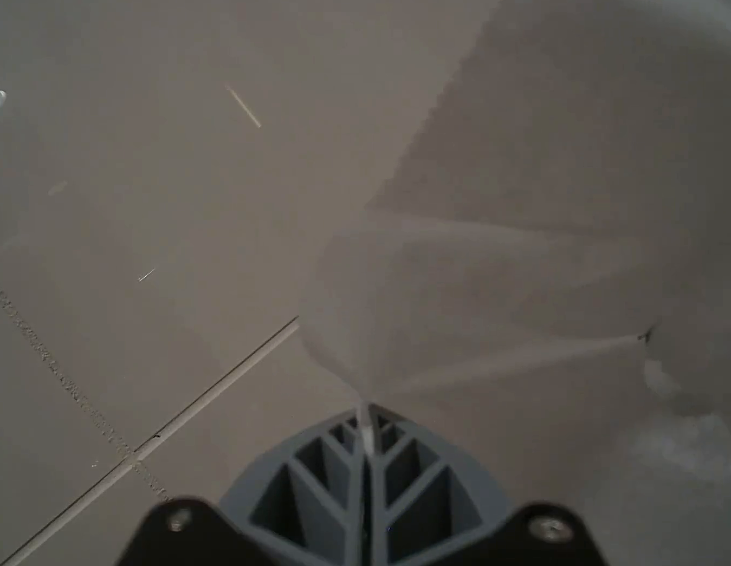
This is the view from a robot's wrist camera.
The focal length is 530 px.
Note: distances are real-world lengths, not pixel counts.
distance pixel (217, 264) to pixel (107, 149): 2.6 inches
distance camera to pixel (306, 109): 9.4 inches
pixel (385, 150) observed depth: 9.7 inches
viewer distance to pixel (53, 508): 7.3 inches
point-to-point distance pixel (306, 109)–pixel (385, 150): 1.6 inches
